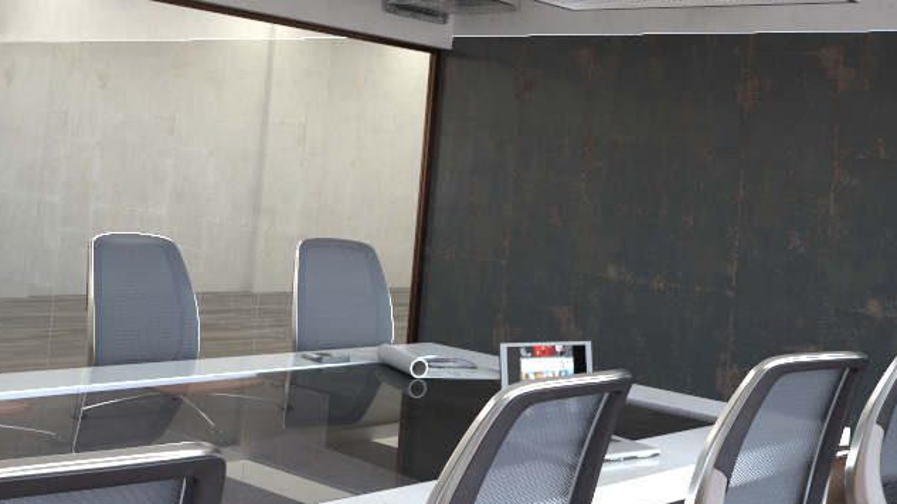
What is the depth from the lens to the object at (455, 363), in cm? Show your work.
Edge pixels: (426, 361), (476, 365)
True size parallel to the image plane ≈ 19.3 cm
Size in the image = sqrt((476 - 426)^2 + (365 - 361)^2) = 50 px
Focal length ≈ 1260 px
Distance from the camera = focal length * true size / size in the image = 1260 * 19.3 / 50 = 486.4 cm
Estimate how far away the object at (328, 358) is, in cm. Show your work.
Edge pixels: (301, 357), (350, 357)
True size parallel to the image plane ≈ 18.5 cm
Size in the image = 350 - 301 = 49 px
Distance from the camera = focal length * true size / size in the image = 1260 * 18.5 / 49 = 475.7 cm
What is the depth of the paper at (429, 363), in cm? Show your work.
Edge pixels: (378, 359), (498, 361)
True size parallel to the image plane ≈ 45.6 cm
Size in the image = sqrt((498 - 378)^2 + (361 - 359)^2) = 120 px
Distance from the camera = focal length * true size / size in the image = 1260 * 45.6 / 120 = 478.8 cm
